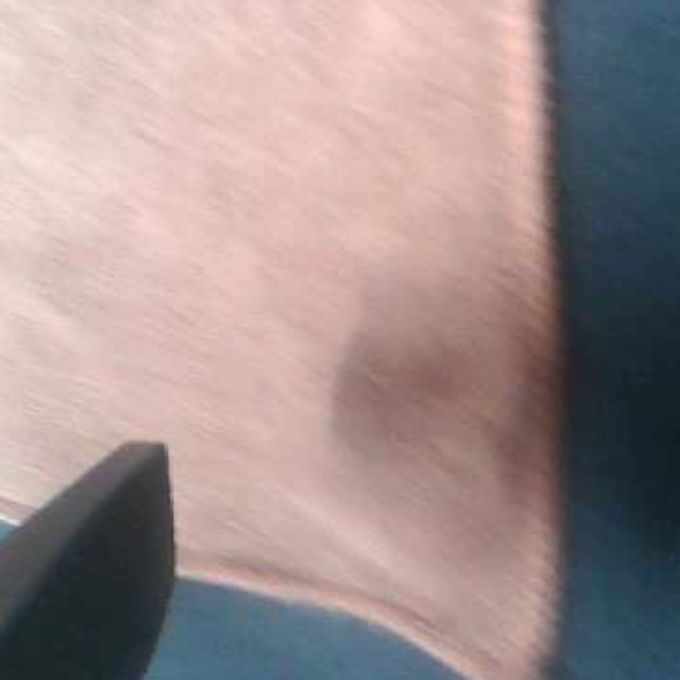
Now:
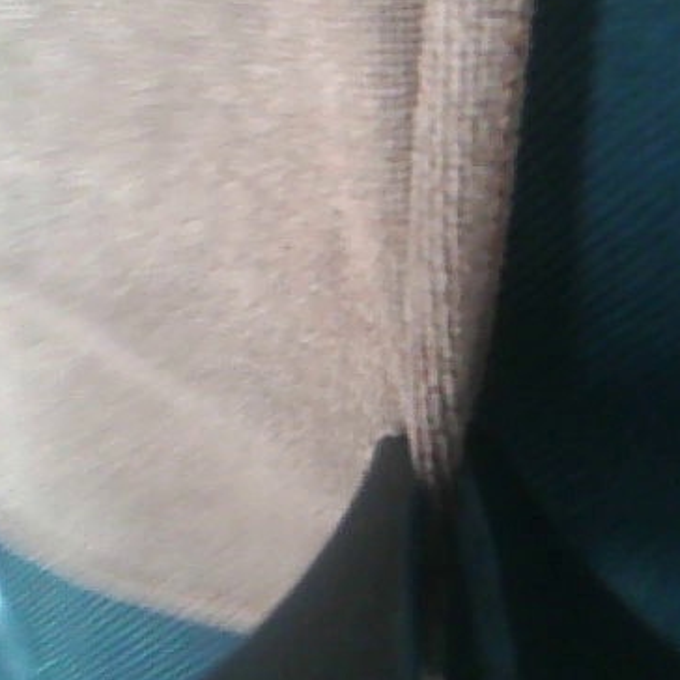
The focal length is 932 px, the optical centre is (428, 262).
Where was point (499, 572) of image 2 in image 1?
on the gripper
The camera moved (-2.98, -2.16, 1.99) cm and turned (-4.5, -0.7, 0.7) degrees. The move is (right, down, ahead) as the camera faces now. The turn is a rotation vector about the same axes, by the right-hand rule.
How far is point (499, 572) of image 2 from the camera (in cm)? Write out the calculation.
Same point in image 1: it moves with the camera, so can't triangulate
Estimated depth ≈ 8.4 cm
